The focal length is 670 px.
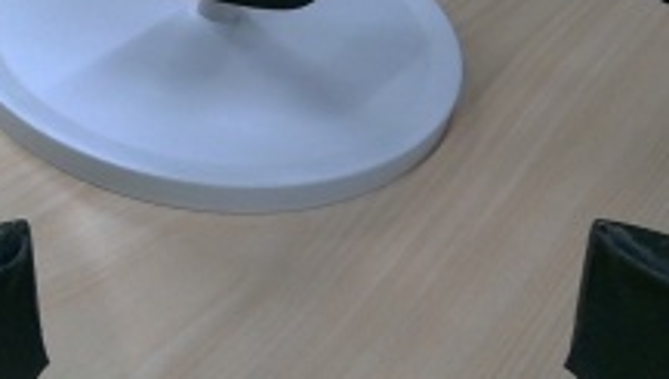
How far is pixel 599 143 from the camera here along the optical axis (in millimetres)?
294

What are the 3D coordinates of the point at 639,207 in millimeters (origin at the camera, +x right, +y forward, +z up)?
(114, 271, -7)

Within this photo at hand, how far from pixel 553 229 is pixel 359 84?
8.9cm

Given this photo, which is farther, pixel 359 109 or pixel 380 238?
pixel 359 109

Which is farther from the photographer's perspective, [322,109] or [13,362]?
[322,109]

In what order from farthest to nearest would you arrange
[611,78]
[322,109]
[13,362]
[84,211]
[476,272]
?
1. [611,78]
2. [322,109]
3. [476,272]
4. [84,211]
5. [13,362]

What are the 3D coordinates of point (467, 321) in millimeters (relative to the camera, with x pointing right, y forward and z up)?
(40, 212, -41)

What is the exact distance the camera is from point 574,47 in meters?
0.346

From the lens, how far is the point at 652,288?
0.286ft

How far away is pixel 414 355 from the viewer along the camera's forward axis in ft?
0.651

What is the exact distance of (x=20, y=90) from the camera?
220mm

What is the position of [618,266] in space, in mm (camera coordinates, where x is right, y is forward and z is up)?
(37, 93, -10)

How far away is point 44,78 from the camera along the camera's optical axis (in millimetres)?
227

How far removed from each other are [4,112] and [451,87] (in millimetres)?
170

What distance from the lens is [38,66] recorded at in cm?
23.1

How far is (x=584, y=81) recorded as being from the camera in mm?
326

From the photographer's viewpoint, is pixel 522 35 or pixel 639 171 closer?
pixel 639 171

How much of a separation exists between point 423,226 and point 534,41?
0.150 metres

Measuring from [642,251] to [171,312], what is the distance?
13.2 cm

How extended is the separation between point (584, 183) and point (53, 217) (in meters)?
0.197

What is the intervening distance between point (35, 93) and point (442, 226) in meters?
0.148

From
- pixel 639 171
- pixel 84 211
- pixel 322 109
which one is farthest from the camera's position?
pixel 639 171

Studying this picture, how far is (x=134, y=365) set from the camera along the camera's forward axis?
0.569 ft
